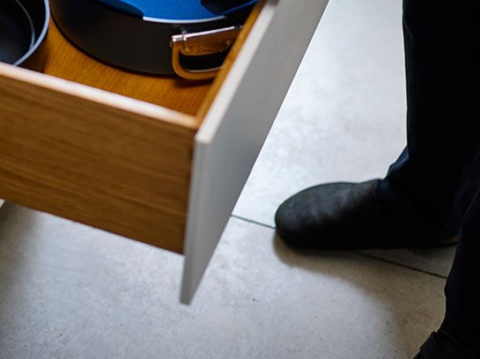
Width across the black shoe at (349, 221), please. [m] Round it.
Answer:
That'd be about 0.1 m.
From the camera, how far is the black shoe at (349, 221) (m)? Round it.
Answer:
It's 2.5 m away.
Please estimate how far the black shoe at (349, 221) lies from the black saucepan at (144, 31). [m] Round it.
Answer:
Looks like 0.8 m.
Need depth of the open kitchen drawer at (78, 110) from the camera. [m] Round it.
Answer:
That's 1.6 m.
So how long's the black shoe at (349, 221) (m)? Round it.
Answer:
around 0.3 m
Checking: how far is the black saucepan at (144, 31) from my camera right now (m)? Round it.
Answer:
It's roughly 1.8 m from the lens.
